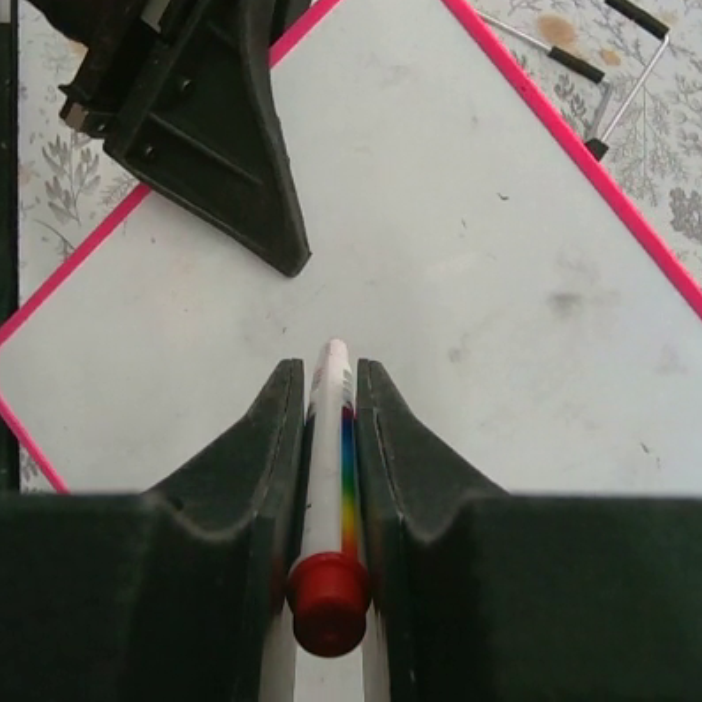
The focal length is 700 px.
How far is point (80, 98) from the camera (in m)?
0.247
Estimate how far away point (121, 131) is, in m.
0.256
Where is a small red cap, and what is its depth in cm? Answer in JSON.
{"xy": [329, 587], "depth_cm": 8.0}
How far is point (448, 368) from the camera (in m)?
0.254
